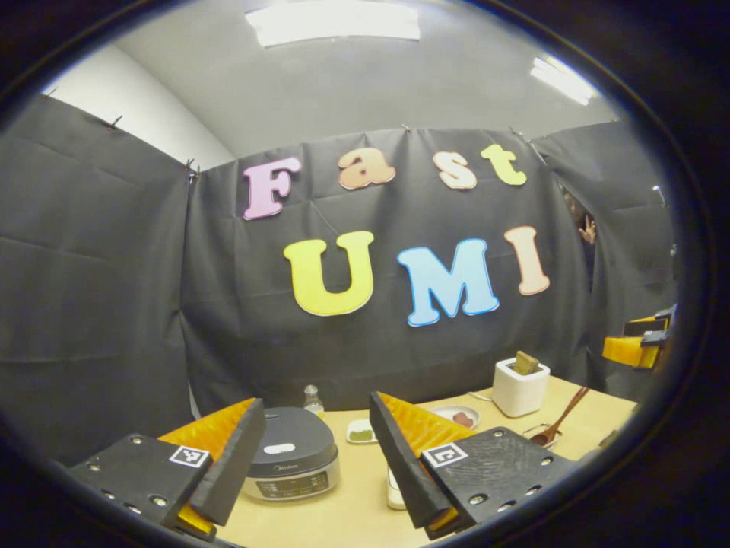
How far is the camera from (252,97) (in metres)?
1.628

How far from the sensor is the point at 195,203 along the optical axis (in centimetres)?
102.2

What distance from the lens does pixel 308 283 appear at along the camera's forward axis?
87.9 centimetres

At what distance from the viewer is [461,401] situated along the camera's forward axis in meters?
0.740

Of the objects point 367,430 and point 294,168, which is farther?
point 294,168

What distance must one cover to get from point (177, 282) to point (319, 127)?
2.513 m

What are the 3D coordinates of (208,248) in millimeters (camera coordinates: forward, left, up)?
(951, 718, 140)

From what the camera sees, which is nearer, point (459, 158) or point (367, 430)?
point (367, 430)

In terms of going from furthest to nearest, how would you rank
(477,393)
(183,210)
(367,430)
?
(183,210) → (477,393) → (367,430)

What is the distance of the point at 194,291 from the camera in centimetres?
88.0

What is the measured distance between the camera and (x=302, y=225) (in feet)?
3.123

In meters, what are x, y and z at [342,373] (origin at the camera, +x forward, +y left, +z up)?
(0.828, 0.070, -0.417)

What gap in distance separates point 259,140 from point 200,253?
2386 mm

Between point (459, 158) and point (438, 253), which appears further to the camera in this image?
point (459, 158)

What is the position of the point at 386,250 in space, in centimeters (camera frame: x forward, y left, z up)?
(91.7, -8.4, 10.3)

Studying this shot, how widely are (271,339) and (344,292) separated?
1.154 ft

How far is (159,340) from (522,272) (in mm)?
1514

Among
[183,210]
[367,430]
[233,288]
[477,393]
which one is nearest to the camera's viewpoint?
[367,430]

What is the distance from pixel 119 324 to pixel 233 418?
0.911 meters

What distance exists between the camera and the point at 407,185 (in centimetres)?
97.6

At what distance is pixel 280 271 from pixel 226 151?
2600mm

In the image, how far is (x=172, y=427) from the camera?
22.00 inches

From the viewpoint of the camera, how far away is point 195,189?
41.55 inches
